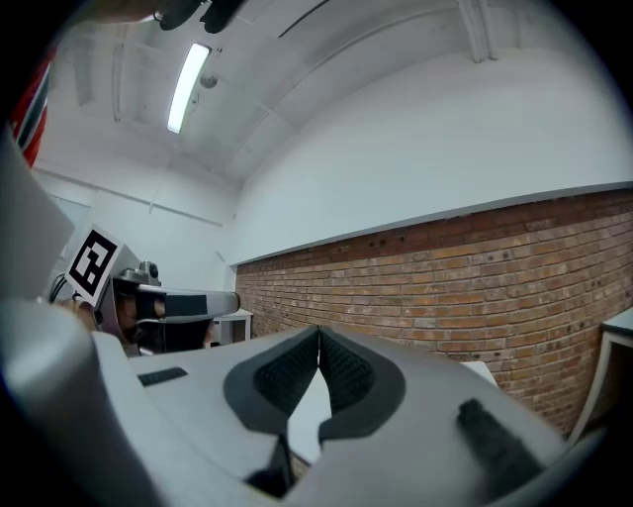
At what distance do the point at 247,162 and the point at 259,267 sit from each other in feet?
6.500

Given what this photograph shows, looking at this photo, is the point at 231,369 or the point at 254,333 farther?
the point at 254,333

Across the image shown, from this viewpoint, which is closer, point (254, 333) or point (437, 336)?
point (437, 336)

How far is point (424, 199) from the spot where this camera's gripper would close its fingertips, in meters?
0.823

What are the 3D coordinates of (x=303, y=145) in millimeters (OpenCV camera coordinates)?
(-184, -1288, 1561)

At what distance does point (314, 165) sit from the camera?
130.3 cm

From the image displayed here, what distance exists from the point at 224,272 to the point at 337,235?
2.260m

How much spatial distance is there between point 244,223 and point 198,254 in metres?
0.953

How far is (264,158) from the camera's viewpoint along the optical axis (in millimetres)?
2304

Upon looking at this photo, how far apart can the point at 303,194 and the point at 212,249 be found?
198.1 centimetres

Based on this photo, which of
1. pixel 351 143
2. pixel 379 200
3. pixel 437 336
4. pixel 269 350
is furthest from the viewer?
pixel 351 143

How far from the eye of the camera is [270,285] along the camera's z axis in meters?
1.618

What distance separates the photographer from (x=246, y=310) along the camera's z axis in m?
1.911

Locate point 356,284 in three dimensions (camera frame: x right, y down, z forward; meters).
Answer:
(0.249, 0.211, 0.950)

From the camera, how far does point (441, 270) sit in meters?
0.640

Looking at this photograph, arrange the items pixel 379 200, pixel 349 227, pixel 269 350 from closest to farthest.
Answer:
pixel 269 350 < pixel 379 200 < pixel 349 227

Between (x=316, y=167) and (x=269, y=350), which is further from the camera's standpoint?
(x=316, y=167)

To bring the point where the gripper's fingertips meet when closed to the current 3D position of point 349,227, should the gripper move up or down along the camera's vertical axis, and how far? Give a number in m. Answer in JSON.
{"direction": "up", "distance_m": 0.210}

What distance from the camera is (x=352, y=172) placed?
97.8cm

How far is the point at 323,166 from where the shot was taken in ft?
3.945

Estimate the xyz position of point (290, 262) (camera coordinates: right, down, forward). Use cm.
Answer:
(-27.9, 10.3, 145.8)

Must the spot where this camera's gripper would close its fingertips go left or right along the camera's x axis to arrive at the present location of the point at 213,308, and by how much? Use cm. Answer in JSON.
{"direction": "left", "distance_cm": 9.8}

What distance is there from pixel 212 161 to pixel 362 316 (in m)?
3.378

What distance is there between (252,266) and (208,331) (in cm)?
205.1

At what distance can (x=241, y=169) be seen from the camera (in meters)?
2.496

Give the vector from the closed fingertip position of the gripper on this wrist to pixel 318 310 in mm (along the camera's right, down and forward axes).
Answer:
(11, 392, 998)

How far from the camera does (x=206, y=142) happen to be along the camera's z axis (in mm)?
1794
